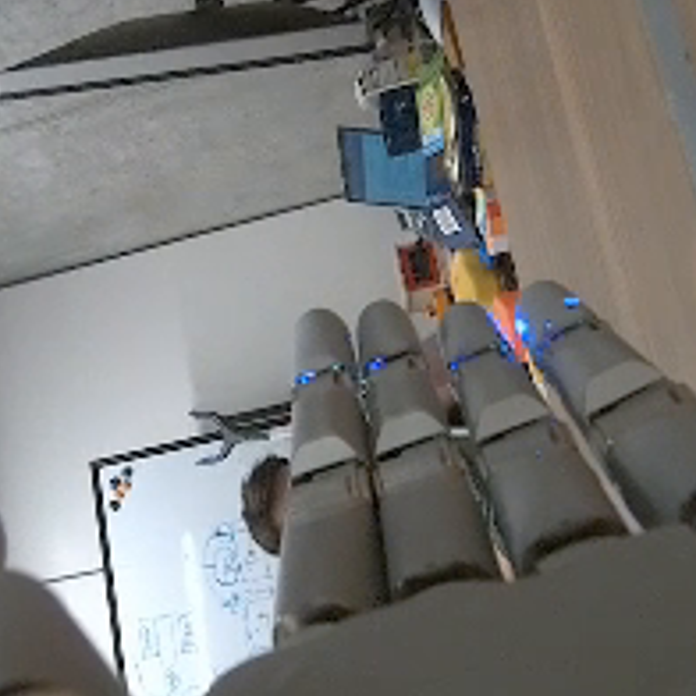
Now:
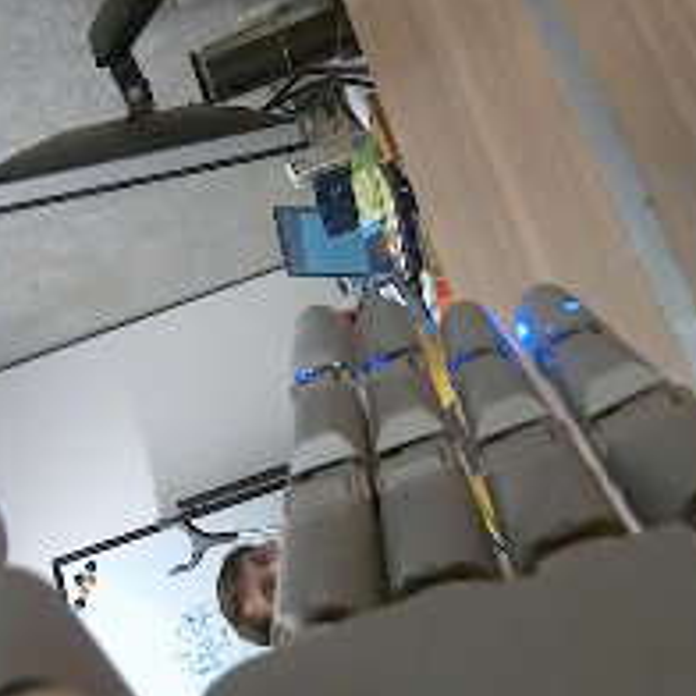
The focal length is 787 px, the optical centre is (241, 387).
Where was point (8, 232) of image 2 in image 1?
[72, 132]
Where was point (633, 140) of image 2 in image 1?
out of view
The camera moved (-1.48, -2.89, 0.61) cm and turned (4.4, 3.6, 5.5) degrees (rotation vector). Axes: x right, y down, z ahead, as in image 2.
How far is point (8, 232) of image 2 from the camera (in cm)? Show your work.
Same point in image 1: (72, 132)
Lens distortion: small, but non-square pixels can throw off triangulation
Depth by eye ≈ 185.5 cm
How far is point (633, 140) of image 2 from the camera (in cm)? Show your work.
Same point in image 1: out of view, so can't triangulate
Depth by eye ≈ 22.1 cm
